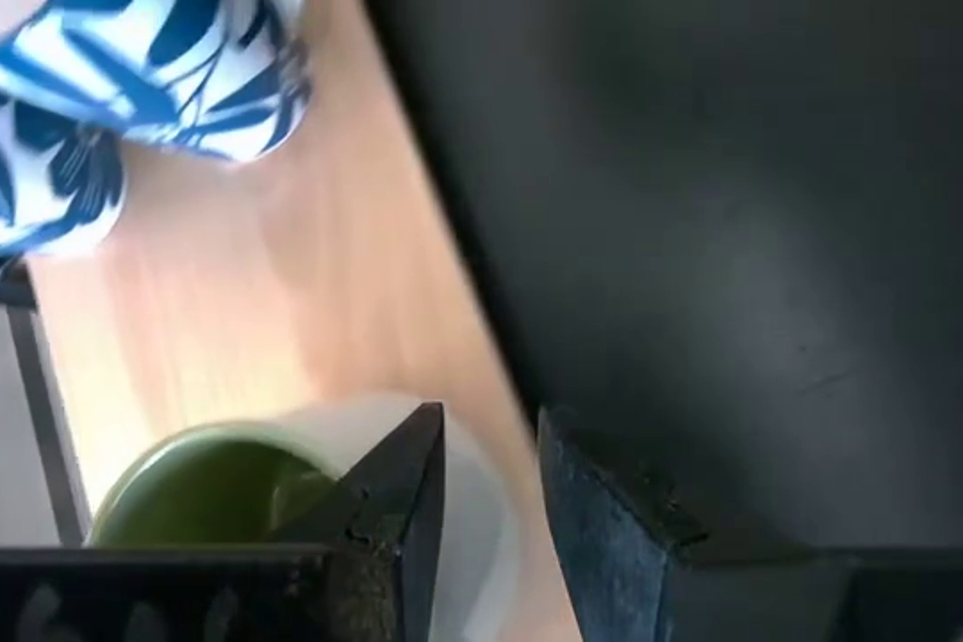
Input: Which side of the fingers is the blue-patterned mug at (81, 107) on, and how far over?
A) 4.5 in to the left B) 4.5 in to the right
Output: A)
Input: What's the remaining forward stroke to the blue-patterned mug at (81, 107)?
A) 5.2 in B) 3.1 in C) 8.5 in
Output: B)
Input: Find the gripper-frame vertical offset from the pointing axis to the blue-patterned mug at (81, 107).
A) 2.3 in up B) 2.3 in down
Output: A)
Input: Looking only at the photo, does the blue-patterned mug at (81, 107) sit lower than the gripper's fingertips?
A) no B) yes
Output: A)
